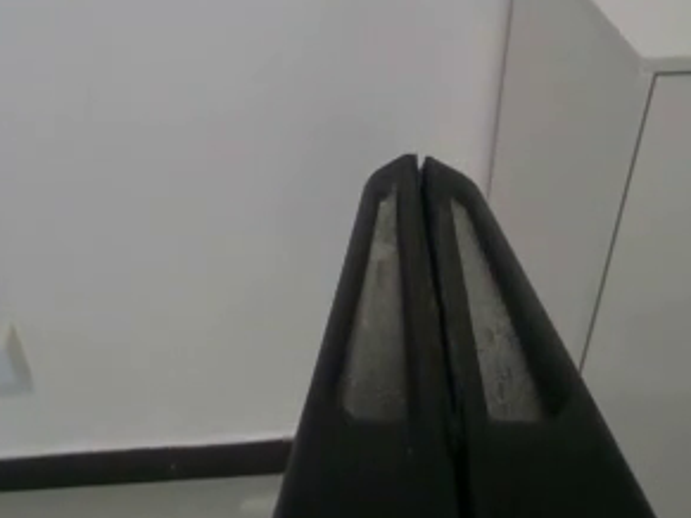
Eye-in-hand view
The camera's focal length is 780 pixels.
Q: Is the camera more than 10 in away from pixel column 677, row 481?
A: Yes
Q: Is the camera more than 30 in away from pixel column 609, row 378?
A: No
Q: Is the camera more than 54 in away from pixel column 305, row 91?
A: No
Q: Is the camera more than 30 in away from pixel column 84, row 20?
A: No
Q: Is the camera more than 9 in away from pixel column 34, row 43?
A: Yes
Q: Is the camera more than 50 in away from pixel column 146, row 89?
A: No
